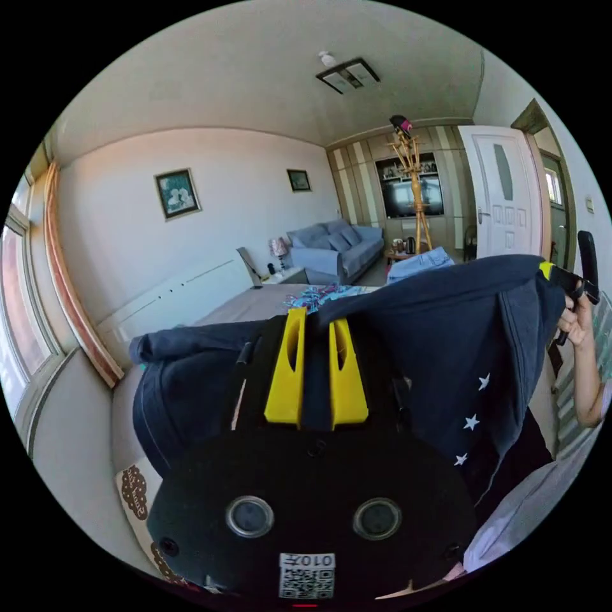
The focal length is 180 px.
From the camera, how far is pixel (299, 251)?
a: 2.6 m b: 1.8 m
a

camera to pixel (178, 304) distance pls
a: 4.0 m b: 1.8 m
b

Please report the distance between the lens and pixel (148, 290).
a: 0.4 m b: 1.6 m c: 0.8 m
b

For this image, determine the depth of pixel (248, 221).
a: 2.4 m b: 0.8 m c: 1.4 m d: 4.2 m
a

